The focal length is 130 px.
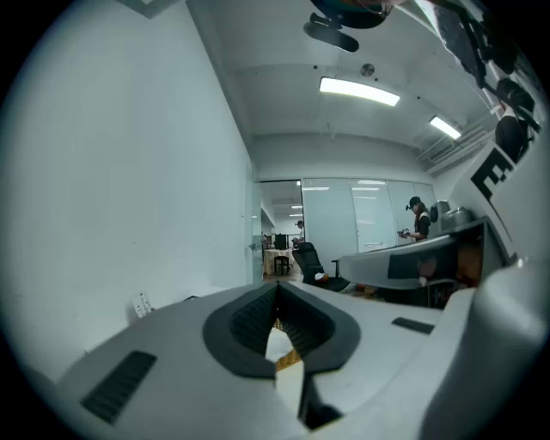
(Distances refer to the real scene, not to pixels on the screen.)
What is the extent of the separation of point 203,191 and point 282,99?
2140 mm

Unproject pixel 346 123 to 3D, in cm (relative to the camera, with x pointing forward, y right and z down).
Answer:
(207.9, 143.8, -193.4)

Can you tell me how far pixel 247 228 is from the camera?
1730mm

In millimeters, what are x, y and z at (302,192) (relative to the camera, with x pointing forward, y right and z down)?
(2432, 520, -490)

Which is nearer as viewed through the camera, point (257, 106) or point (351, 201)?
point (257, 106)

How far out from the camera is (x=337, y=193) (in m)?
2.39

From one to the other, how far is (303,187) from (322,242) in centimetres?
110.5

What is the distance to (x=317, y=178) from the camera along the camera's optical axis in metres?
2.45

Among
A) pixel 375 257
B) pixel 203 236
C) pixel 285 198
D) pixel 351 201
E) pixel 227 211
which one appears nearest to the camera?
pixel 375 257

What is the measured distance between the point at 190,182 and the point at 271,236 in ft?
9.41

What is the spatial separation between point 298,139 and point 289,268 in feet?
10.45

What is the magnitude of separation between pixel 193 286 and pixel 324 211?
7.489ft

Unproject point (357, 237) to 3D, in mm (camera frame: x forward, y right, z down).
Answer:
(2241, 1564, 373)

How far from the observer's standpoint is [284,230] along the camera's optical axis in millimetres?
3284

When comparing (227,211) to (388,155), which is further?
(388,155)

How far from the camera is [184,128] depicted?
54.1 centimetres

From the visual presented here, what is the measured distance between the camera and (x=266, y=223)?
3.43 metres

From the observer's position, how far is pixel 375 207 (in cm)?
231.5

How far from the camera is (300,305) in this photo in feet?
0.25

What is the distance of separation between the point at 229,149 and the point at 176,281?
1.23 m

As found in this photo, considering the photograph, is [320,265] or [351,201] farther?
[351,201]

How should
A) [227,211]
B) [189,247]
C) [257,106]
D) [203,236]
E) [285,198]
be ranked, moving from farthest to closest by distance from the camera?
[285,198] > [257,106] > [227,211] > [203,236] > [189,247]

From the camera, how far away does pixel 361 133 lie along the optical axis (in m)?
2.26
